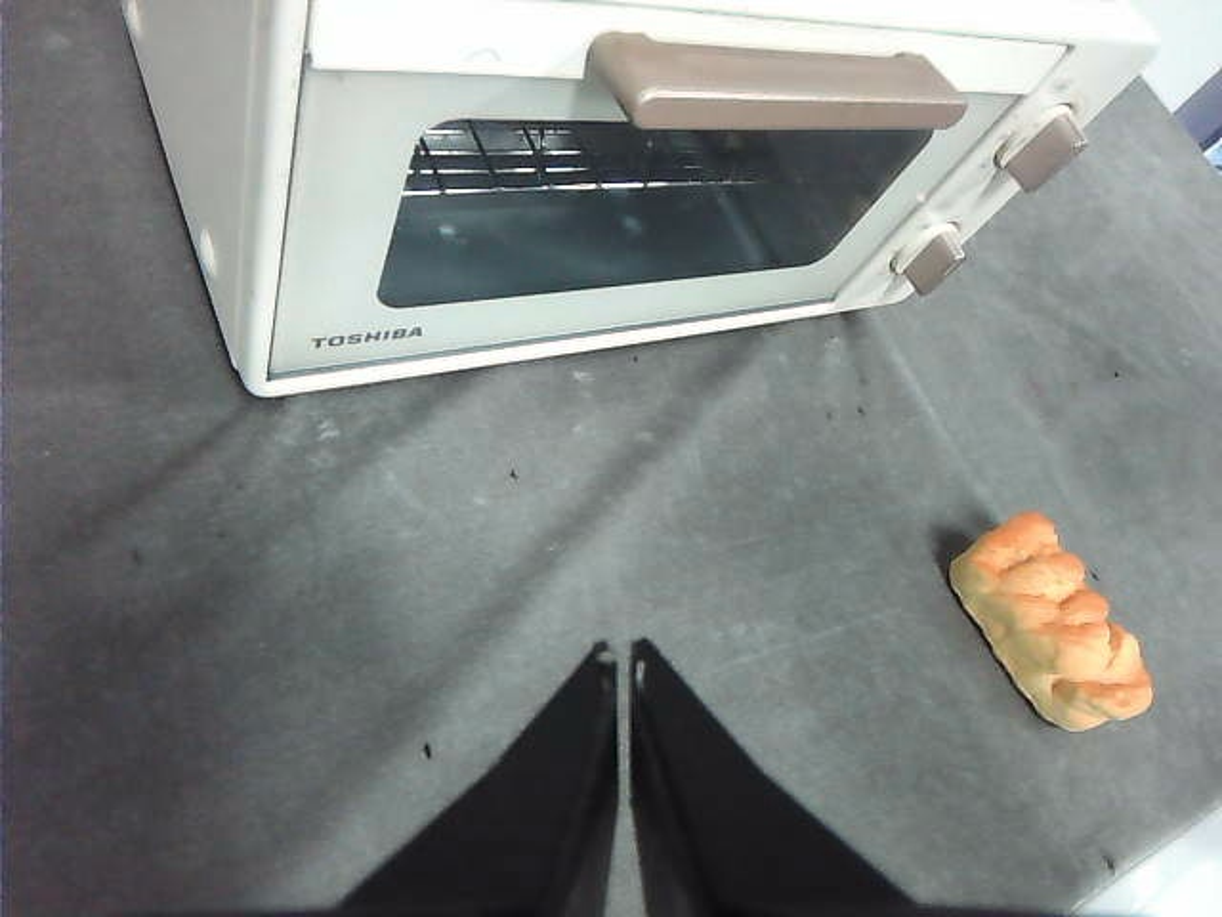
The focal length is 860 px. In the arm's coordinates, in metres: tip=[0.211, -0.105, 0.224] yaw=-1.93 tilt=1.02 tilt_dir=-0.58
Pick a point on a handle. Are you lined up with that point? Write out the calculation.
Handle: pixel (673, 86)
Where the gripper would land if lowered vertically: (415, 880)
Offset right in the picture ≈ 0.013 m
Offset up in the picture ≈ 0.156 m
Picture right, in the arm's axes = (cos(yaw), sin(yaw)) = (cos(-1.93), sin(-1.93)) = (-0.352, -0.936)
Picture up, in the arm's axes = (-sin(yaw), cos(yaw)) = (0.936, -0.352)
Move = offset right × picture right + offset up × picture up = 0.013 × (-0.352, -0.936) + 0.156 × (0.936, -0.352) = (0.141, -0.067) m
New position = tip + move = (0.211, -0.105) + (0.141, -0.067) = (0.352, -0.172) m
Length of the move = √(0.141² + (-0.067)²) = 0.156 m
Lined up (within 0.02 m)? 0.156 ≥ 0.02, so no
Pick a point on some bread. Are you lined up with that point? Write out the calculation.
Bread: pixel (1075, 663)
Where the gripper would land if lowered vertically: (415, 880)
Offset right in the picture ≈ 0.278 m
Offset up in the picture ≈ 0.101 m
Picture right, in the arm's axes = (cos(yaw), sin(yaw)) = (cos(-1.93), sin(-1.93)) = (-0.352, -0.936)
Picture up, in the arm's axes = (-sin(yaw), cos(yaw)) = (0.936, -0.352)
Move = offset right × picture right + offset up × picture up = 0.278 × (-0.352, -0.936) + 0.101 × (0.936, -0.352) = (-0.003, -0.296) m
New position = tip + move = (0.211, -0.105) + (-0.003, -0.296) = (0.208, -0.401) m
Length of the move = √((-0.003)² + (-0.296)²) = 0.296 m
Lined up (within 0.02 m)? 0.296 ≥ 0.02, so no
